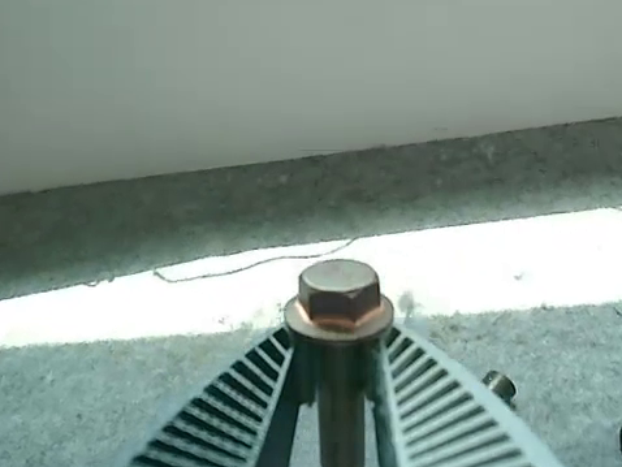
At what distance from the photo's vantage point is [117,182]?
0.54m

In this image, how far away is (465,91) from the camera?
492mm

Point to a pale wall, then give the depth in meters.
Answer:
[319, 27], 0.457 meters

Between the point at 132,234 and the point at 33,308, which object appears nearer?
the point at 33,308

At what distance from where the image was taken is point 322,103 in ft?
1.62

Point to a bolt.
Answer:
(340,302)

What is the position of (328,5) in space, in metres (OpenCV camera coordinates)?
(0.013, -0.173, 0.446)

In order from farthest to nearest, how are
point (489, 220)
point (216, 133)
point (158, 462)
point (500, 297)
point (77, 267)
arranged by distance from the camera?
point (216, 133), point (77, 267), point (489, 220), point (500, 297), point (158, 462)

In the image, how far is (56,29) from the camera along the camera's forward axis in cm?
45.5

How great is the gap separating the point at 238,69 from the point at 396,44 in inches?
5.04

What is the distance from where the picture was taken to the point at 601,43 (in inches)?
18.36

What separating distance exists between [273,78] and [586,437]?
34.4 centimetres

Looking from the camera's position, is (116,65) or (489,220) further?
(116,65)

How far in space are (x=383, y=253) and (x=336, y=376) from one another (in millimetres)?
303

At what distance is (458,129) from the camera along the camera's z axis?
0.51m

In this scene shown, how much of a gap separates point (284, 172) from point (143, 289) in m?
0.16

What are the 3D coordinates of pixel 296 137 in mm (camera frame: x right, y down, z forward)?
(-13, -84, 514)

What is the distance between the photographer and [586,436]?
11.52 inches

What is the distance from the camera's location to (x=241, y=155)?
52.5 cm
